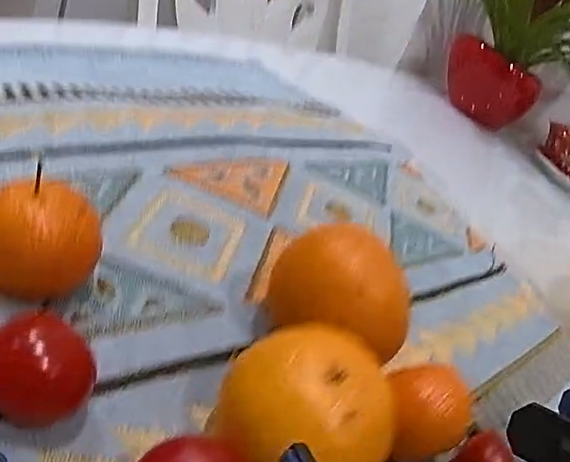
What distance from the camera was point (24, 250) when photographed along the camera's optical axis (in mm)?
161

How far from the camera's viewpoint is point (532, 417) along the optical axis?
164mm

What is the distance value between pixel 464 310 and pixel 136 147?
0.663ft

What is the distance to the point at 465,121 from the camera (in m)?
0.775

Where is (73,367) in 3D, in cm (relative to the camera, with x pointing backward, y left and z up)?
(-13.6, 5.7, -3.7)

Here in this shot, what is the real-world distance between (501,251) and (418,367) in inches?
9.40

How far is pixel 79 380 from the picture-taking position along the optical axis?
0.452ft

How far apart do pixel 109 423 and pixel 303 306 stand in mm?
77

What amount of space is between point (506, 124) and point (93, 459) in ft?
2.672

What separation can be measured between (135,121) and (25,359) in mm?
198

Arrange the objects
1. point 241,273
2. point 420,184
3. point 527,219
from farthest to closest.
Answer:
point 527,219 > point 420,184 > point 241,273

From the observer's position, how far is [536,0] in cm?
69.6

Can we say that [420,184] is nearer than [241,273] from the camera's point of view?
No

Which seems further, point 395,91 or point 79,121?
point 395,91

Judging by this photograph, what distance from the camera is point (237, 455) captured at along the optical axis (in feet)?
0.461

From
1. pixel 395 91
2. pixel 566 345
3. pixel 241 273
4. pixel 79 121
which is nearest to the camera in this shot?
pixel 241 273

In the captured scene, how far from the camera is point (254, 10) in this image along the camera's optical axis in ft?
2.344

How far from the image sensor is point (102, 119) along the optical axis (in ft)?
0.945

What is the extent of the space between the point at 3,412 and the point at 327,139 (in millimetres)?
307

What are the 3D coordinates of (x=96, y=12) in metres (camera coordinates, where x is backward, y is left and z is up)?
(-1.046, 0.368, 0.478)

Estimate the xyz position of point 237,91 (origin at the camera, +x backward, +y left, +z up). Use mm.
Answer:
(-421, 34, 110)

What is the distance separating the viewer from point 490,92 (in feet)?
2.483

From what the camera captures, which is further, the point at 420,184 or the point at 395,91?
the point at 395,91
